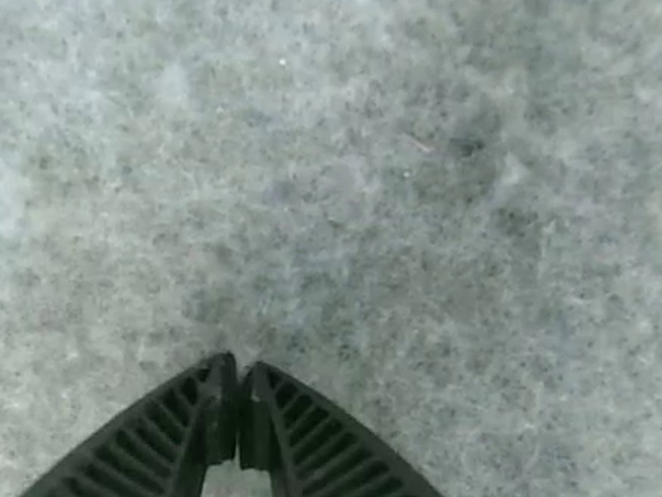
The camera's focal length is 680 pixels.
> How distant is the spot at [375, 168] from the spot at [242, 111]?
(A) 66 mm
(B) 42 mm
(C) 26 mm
(C)
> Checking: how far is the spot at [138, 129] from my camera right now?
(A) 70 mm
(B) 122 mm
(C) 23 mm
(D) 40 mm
(B)
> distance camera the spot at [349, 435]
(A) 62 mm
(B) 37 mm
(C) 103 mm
(C)
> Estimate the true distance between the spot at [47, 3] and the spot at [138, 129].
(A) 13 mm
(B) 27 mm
(B)
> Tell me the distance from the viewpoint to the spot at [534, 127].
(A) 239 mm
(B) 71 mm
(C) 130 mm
(C)
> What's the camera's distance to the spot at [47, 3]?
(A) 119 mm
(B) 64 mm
(A)
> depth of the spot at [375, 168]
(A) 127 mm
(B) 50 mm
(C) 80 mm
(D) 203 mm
(A)
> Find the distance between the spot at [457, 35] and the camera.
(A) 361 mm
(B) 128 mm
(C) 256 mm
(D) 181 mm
(B)
